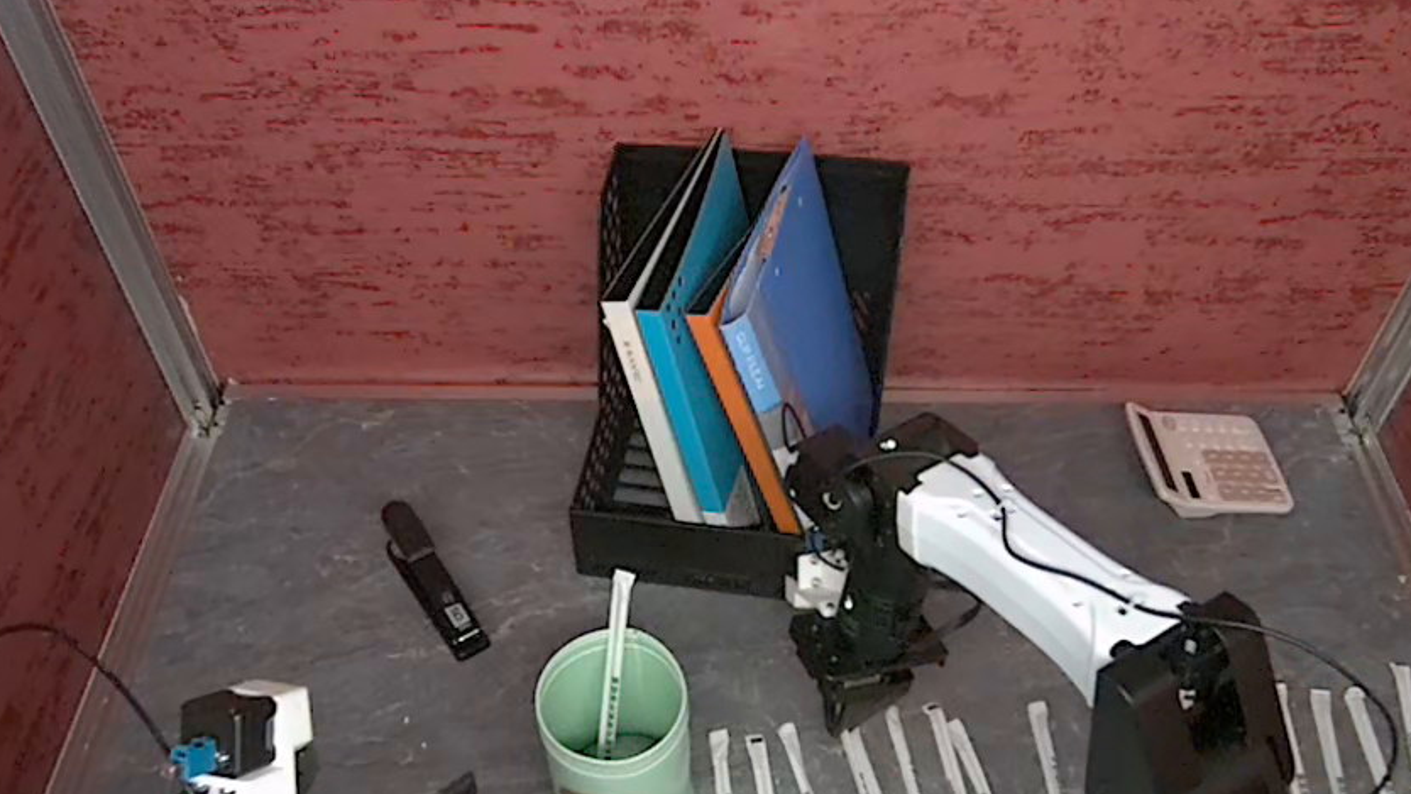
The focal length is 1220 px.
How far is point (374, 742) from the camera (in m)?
0.989
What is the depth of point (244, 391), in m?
1.260
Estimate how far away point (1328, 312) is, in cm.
118.7
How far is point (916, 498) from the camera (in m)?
0.723
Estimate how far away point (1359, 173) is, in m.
1.061
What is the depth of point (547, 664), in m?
0.854
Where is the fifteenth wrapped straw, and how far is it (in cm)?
(723, 762), 97.5 cm
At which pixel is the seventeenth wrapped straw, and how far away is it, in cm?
(625, 583), 85.4 cm
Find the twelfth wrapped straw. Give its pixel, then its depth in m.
(1405, 700), 1.013 m
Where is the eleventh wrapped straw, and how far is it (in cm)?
(1322, 710), 100.7 cm
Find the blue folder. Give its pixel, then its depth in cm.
(802, 317), 104.1 cm
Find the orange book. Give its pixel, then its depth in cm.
(709, 330), 87.4 cm
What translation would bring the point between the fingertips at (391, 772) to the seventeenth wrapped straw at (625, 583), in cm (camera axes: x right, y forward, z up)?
10.5, 20.8, 8.8
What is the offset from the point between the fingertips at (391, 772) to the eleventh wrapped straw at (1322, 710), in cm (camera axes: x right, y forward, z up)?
66.5, 36.1, -2.5
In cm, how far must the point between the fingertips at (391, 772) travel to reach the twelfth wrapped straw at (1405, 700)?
82.3
